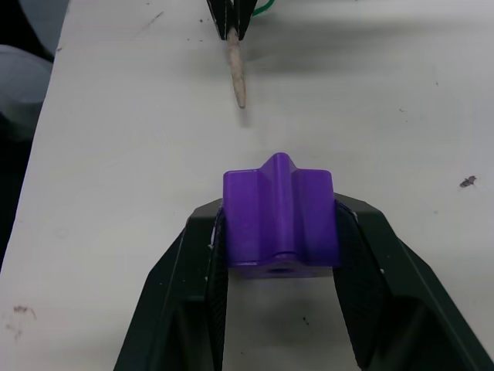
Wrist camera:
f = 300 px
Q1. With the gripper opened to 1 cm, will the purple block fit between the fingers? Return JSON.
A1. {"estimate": false}

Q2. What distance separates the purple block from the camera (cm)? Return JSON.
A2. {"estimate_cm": 7.8}

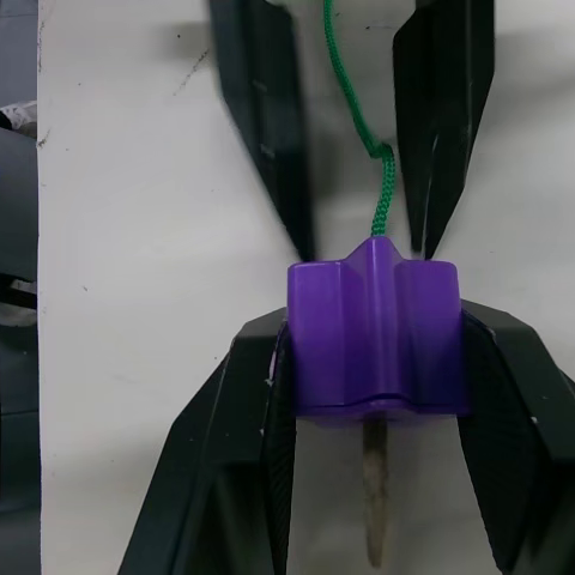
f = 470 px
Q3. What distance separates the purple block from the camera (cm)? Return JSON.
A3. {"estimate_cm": 7.9}

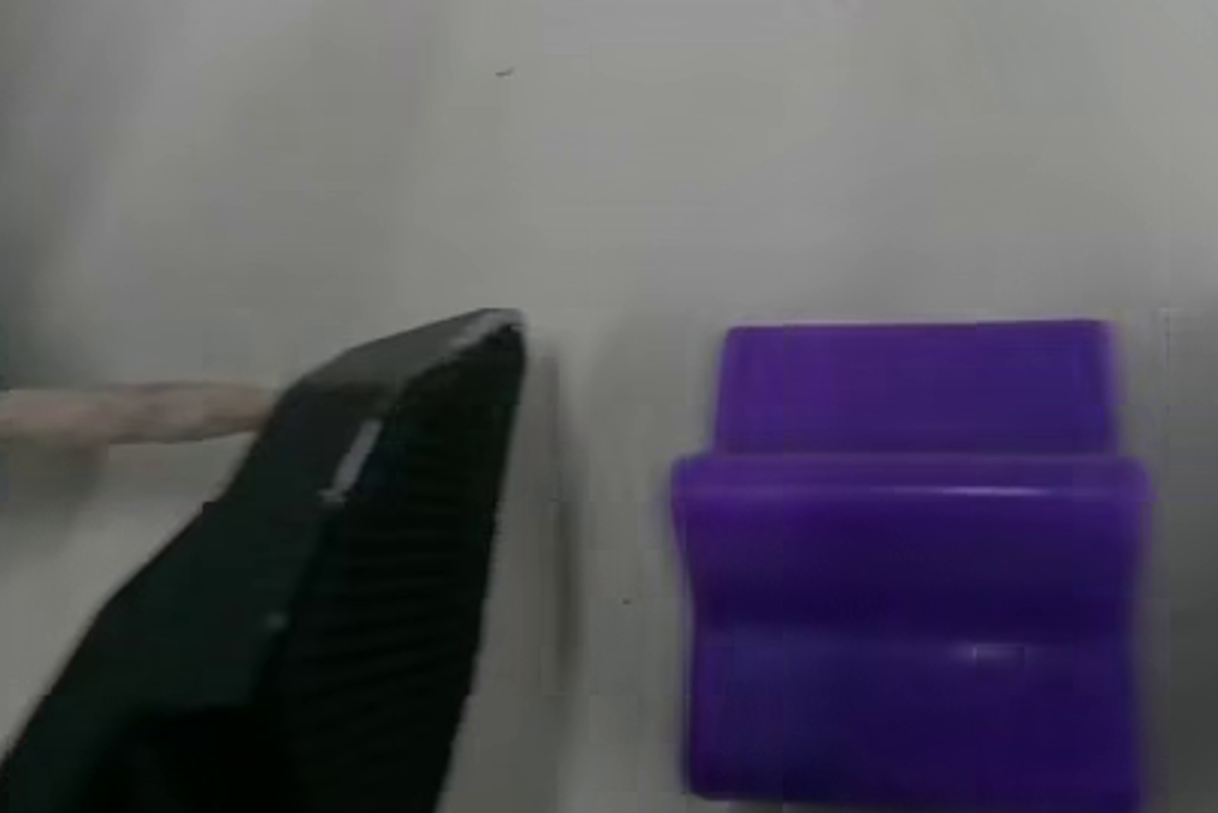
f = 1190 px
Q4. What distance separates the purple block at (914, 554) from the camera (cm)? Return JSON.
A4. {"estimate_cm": 7.9}

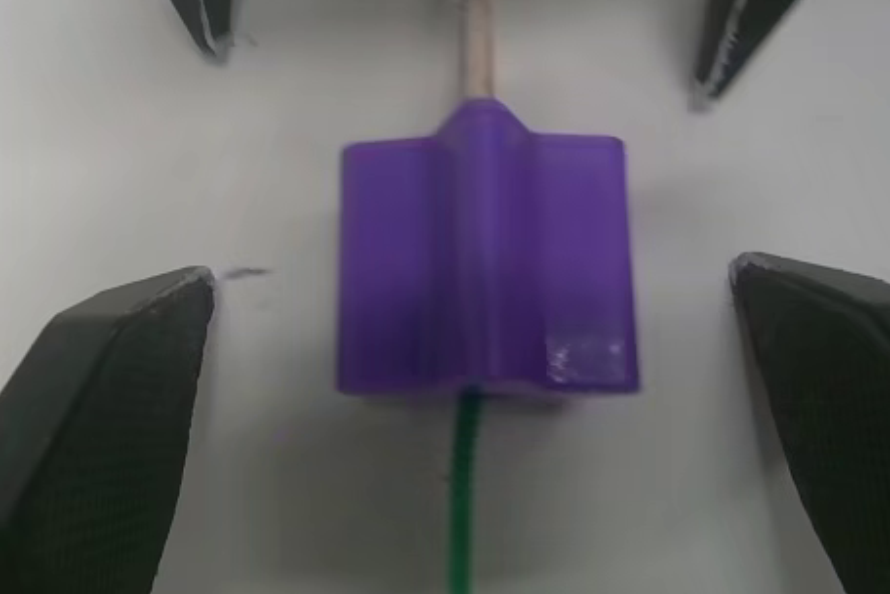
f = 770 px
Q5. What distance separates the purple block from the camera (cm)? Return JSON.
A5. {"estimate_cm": 7.8}

